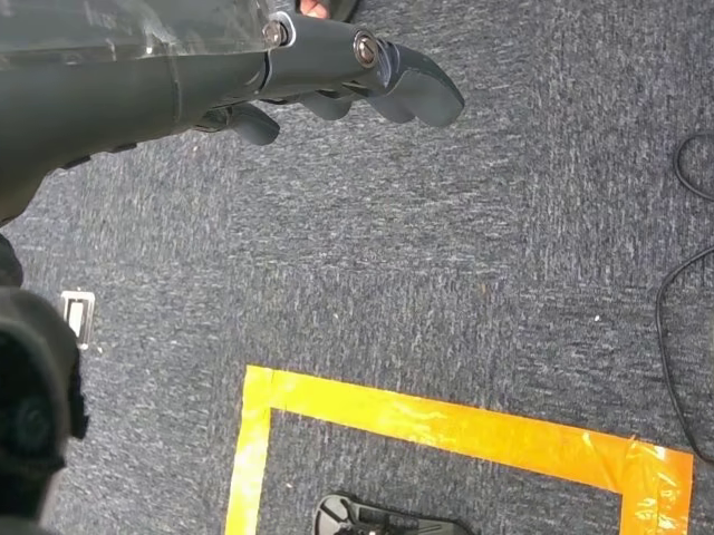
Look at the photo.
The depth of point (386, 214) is sixty-seven centimetres.
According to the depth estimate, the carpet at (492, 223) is sixty-one centimetres from the camera.
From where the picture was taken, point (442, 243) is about sixty-three centimetres away.
